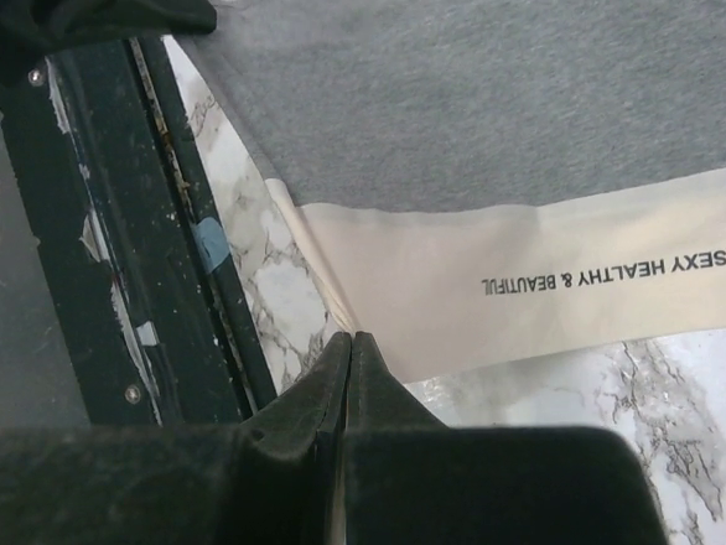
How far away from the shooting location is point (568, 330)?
0.244 meters

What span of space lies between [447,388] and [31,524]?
0.821 feet

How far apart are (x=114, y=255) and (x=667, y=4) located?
356 millimetres

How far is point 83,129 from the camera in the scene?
13.80 inches

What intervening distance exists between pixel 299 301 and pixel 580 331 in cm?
15.8

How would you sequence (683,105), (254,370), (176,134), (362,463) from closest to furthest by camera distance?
(362,463), (683,105), (254,370), (176,134)

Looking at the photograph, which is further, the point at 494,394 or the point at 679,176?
the point at 494,394

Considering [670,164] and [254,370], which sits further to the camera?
[254,370]

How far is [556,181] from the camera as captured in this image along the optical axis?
0.795 ft

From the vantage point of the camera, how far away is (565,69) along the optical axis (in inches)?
9.39

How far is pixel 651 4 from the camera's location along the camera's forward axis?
226 millimetres

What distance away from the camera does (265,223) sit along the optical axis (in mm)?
302

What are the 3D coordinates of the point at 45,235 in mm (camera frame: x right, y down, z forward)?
(-233, -27, 359)

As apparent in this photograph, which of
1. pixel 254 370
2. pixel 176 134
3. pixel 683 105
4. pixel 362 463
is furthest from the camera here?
pixel 176 134

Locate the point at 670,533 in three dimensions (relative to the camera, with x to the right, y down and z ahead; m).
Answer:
(0.151, 0.128, 0.231)

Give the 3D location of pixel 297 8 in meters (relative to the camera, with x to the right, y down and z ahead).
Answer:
(-0.036, -0.146, 0.269)

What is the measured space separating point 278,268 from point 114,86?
0.591ft

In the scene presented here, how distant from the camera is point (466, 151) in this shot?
25.1 centimetres

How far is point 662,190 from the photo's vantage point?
8.97 inches

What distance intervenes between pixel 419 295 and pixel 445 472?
225 mm

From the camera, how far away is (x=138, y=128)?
33.6 cm

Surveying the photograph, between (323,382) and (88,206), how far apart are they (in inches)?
12.34

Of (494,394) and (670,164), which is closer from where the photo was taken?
(670,164)
